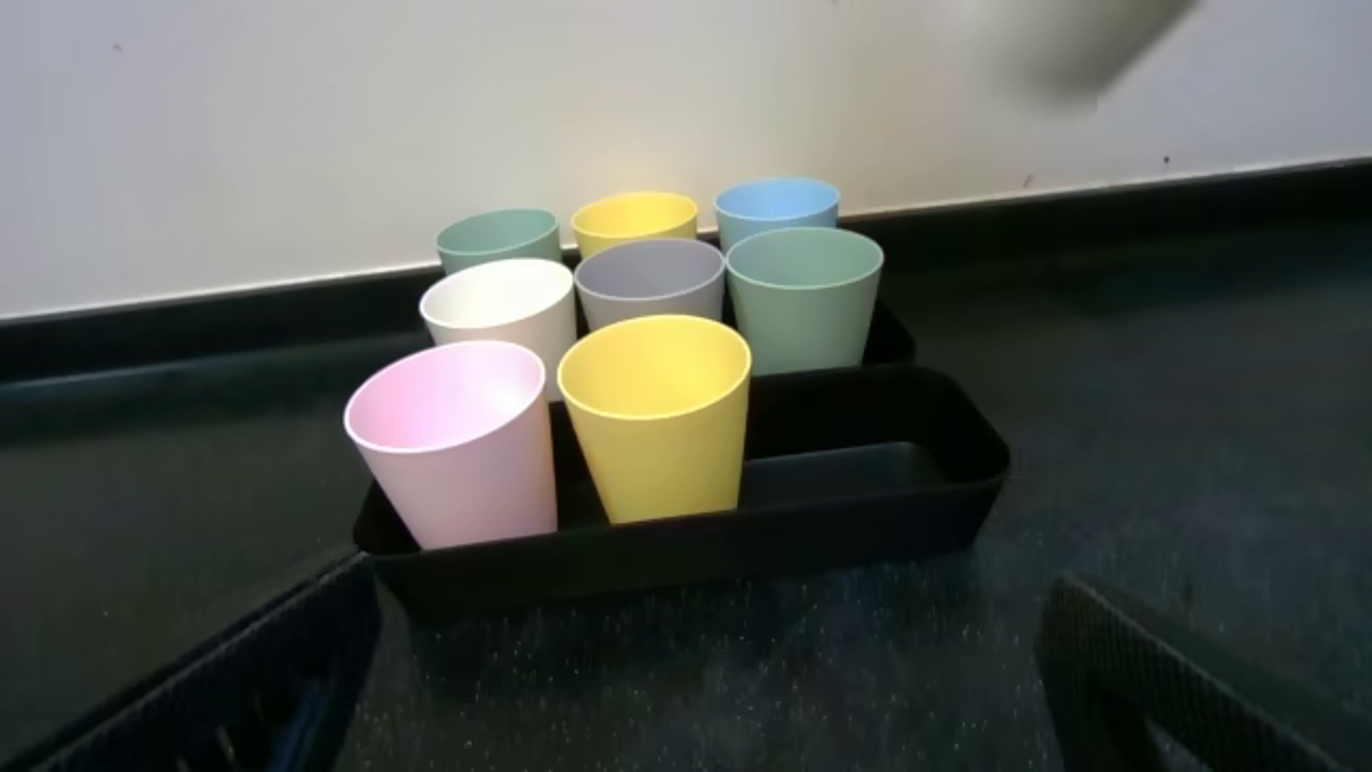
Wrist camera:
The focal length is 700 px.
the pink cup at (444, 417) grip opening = 6.5 centimeters
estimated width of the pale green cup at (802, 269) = 6.7 centimeters
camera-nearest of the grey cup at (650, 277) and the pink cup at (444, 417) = The pink cup
